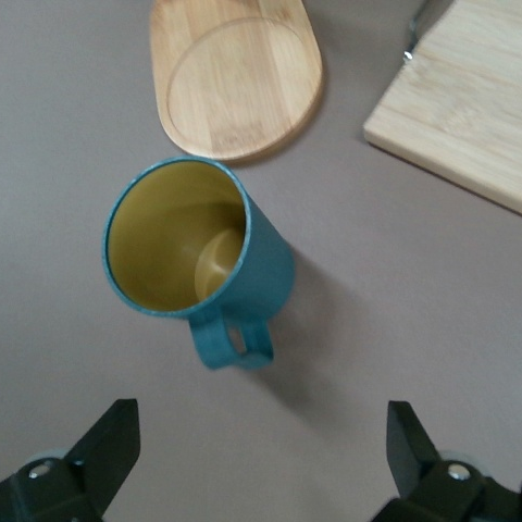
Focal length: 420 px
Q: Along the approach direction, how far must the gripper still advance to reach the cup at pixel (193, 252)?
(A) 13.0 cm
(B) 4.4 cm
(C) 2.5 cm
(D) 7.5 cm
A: A
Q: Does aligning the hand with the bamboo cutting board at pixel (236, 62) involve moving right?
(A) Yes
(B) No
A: B
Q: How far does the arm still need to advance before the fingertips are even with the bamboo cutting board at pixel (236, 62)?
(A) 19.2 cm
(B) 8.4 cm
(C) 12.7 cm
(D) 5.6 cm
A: A
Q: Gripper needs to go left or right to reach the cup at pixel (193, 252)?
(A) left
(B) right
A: A
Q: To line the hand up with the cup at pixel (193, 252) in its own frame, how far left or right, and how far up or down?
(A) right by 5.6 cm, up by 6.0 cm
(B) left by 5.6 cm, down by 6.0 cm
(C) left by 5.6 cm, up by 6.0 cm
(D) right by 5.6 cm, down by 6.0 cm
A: C
